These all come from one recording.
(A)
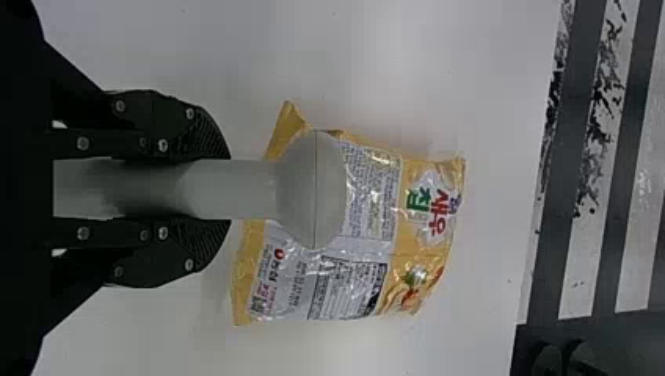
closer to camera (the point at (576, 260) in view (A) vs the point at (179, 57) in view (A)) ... point at (179, 57) in view (A)
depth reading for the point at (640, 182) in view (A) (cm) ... 242.8
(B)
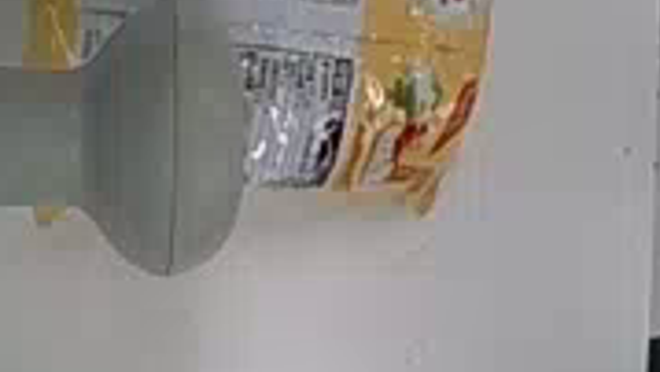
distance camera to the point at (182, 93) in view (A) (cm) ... 27.0
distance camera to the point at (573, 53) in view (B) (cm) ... 51.7
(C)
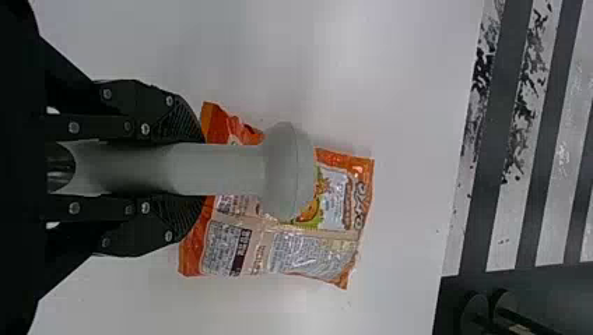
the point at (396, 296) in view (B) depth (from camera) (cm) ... 44.1
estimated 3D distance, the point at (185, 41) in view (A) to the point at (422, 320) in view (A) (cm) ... 38.9
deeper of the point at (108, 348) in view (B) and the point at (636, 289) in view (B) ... point at (636, 289) in view (B)
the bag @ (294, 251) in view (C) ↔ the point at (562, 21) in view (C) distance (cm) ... 301.6
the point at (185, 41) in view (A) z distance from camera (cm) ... 26.9
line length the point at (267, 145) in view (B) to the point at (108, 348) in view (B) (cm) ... 11.8
